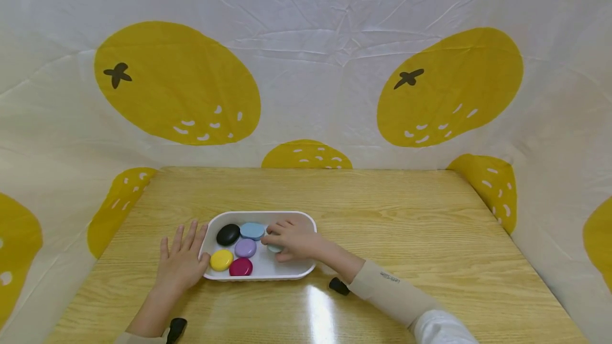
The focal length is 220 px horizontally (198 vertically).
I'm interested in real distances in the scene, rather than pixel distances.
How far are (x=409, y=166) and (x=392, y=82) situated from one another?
36.2cm

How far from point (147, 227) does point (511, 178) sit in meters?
0.94

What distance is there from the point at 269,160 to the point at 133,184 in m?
0.36

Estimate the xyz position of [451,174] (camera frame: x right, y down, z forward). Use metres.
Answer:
(0.494, 0.015, 0.757)

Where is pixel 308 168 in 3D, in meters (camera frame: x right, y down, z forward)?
(0.003, -0.009, 0.741)

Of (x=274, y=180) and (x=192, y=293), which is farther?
(x=274, y=180)

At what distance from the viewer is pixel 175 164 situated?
70.0 cm

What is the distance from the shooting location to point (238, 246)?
0.51 metres

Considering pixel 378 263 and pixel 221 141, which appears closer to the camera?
pixel 378 263

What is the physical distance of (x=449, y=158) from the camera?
73.1 cm

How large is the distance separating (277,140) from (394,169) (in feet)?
1.34

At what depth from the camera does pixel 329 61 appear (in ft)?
1.52

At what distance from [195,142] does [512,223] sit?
2.920 feet

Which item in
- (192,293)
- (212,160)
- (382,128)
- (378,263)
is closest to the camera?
(192,293)

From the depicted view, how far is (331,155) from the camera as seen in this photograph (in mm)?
692

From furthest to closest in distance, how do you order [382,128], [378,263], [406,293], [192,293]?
[382,128] → [378,263] → [192,293] → [406,293]

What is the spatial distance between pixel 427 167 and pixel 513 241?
1.015 ft

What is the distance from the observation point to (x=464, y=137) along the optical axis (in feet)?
2.13

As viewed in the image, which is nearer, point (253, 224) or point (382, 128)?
point (253, 224)

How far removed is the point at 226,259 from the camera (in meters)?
0.49

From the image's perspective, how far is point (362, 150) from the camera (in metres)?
0.68

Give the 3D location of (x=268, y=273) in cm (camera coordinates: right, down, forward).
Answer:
(-8.3, 24.6, 47.6)

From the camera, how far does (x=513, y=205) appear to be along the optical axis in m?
0.57
